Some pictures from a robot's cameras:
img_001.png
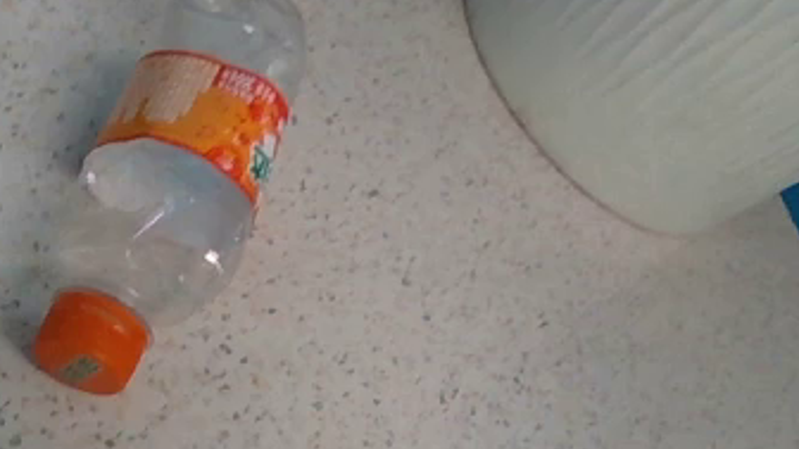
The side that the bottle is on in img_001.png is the left.
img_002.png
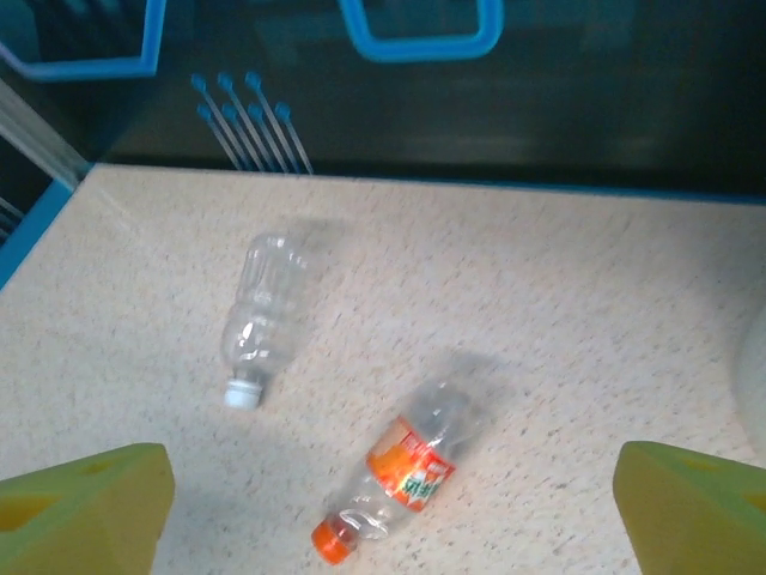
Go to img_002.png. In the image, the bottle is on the left.
